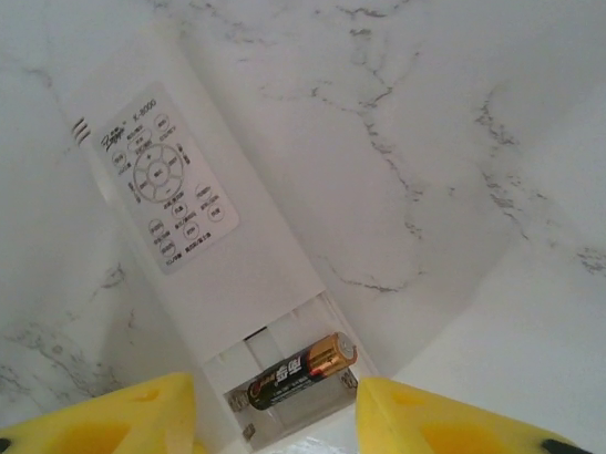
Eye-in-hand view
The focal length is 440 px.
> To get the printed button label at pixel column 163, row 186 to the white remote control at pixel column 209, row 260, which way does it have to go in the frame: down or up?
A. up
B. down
B.
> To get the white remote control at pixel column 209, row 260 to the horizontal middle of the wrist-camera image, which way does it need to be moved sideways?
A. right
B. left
A.
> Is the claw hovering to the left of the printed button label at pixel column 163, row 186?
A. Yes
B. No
B.
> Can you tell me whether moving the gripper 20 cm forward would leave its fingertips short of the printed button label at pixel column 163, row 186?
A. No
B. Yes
A.
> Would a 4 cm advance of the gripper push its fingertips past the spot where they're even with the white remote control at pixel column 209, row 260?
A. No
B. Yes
A.
